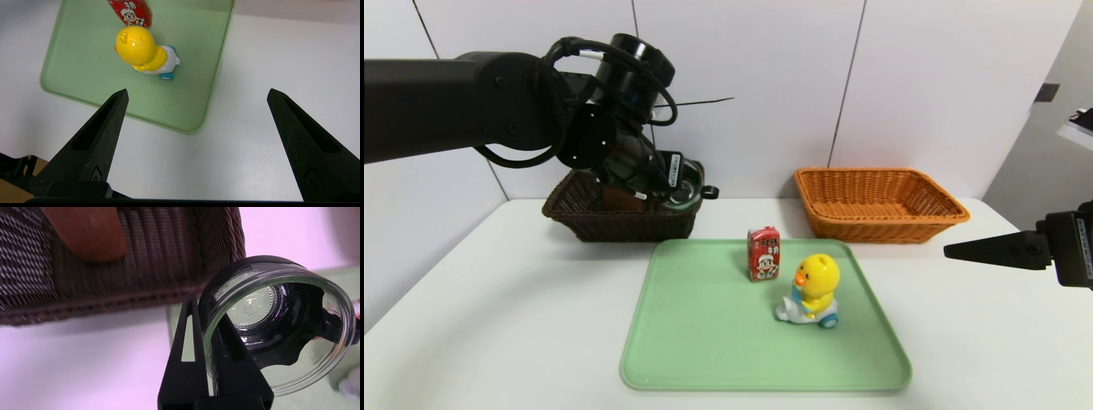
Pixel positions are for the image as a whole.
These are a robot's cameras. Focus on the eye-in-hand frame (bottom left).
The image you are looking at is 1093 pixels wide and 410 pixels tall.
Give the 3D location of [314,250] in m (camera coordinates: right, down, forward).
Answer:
(0.212, -0.092, 0.303)

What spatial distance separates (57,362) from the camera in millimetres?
302

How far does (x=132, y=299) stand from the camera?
0.211 metres

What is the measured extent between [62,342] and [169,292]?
8.19 inches

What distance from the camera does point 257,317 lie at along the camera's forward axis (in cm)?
12.6

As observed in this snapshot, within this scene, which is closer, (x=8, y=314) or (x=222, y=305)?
(x=222, y=305)

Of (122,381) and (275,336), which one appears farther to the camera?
(122,381)

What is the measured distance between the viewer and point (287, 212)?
12.45 inches

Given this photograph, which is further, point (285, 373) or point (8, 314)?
point (8, 314)

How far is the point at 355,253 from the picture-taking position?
29.7 cm

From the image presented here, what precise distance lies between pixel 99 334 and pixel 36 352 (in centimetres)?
10.0

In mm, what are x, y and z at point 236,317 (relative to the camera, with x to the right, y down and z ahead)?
(36, 6, 127)

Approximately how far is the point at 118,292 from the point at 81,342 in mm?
96

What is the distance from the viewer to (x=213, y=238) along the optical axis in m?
0.259

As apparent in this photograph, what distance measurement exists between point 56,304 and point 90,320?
99 mm

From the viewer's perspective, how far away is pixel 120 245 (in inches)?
10.69

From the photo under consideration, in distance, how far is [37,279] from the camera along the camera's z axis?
278 millimetres
